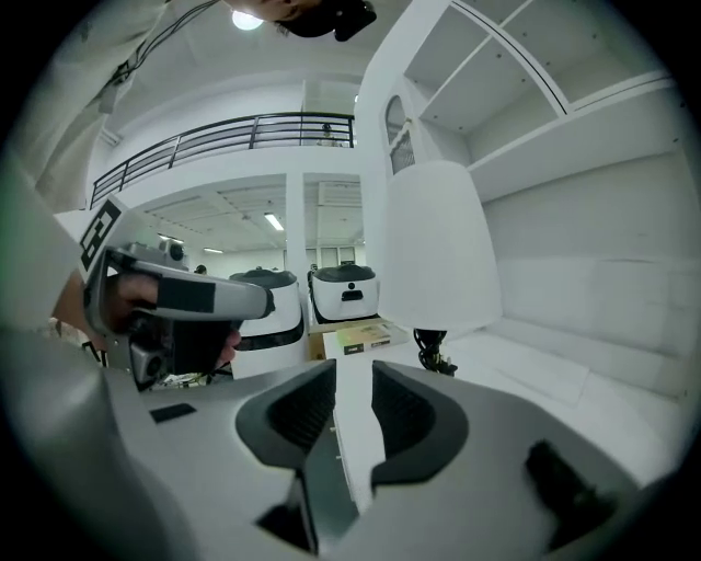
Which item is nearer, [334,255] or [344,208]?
[344,208]

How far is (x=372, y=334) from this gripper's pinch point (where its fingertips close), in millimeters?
510

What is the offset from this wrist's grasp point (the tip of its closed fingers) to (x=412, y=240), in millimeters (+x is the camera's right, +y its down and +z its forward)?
(67, -91, 52)

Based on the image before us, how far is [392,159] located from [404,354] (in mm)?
825

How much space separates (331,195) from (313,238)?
4.681 ft

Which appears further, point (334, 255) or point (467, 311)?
point (334, 255)

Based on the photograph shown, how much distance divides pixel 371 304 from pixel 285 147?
2384 millimetres

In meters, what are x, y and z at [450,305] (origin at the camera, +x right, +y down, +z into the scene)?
(0.088, 0.023, 0.135)

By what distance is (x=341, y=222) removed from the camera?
399.3 cm

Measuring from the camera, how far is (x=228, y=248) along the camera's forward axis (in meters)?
4.20

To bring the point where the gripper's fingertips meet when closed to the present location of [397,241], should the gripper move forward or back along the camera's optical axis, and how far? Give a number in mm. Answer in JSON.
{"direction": "forward", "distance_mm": 70}

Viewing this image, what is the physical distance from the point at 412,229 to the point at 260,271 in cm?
109.7

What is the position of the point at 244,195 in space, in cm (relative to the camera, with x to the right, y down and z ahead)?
(-203.3, -157.7, 261.8)

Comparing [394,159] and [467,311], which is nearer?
[467,311]

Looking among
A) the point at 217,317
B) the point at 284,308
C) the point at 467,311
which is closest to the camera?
the point at 217,317

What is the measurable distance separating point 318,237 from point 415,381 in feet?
14.28

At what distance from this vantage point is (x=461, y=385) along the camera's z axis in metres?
0.07

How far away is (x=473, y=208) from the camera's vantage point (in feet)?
0.45

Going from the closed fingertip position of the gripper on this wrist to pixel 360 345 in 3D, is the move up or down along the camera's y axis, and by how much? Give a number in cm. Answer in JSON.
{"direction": "down", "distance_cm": 16.6}

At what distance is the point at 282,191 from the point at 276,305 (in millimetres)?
2563

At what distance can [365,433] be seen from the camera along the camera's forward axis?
21.8 centimetres

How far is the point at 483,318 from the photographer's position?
129 millimetres

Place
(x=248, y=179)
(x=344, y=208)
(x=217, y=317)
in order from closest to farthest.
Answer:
(x=217, y=317)
(x=248, y=179)
(x=344, y=208)

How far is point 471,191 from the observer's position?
5.53 inches

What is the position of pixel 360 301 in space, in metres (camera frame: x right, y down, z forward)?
(0.067, 0.182, 1.299)

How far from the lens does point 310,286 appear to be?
1.65m

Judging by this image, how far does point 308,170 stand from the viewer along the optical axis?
195.7 centimetres
